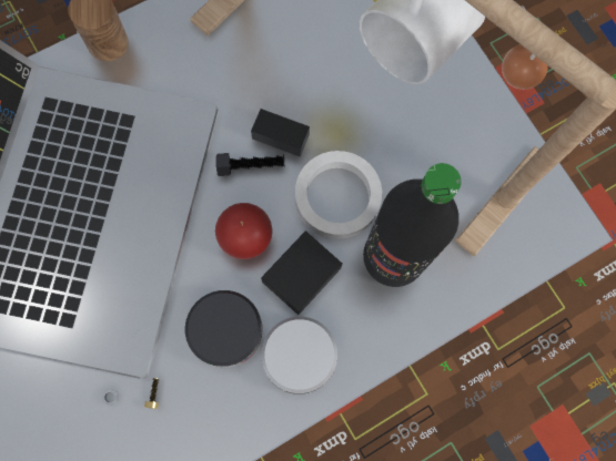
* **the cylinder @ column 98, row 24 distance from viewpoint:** 87 cm
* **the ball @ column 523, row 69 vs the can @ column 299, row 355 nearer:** The ball
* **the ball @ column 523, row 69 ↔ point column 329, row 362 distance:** 38 cm
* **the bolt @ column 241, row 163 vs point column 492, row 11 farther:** The bolt @ column 241, row 163
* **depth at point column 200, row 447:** 84 cm
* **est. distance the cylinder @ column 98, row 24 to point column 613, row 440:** 120 cm
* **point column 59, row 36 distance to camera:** 162 cm
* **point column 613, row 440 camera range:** 144 cm
